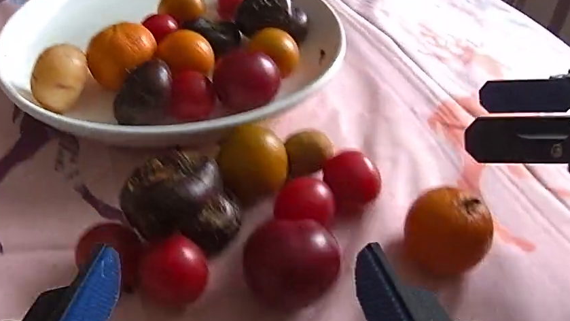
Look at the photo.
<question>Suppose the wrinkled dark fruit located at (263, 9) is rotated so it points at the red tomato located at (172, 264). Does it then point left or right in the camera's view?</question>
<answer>left</answer>
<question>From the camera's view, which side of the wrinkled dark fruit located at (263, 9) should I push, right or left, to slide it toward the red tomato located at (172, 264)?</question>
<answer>right</answer>
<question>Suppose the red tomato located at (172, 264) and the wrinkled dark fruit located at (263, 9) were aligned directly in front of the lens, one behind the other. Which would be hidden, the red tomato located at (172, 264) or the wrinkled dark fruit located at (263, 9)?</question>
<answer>the wrinkled dark fruit</answer>
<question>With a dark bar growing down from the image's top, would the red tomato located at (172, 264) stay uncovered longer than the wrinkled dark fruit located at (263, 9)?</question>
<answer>yes</answer>
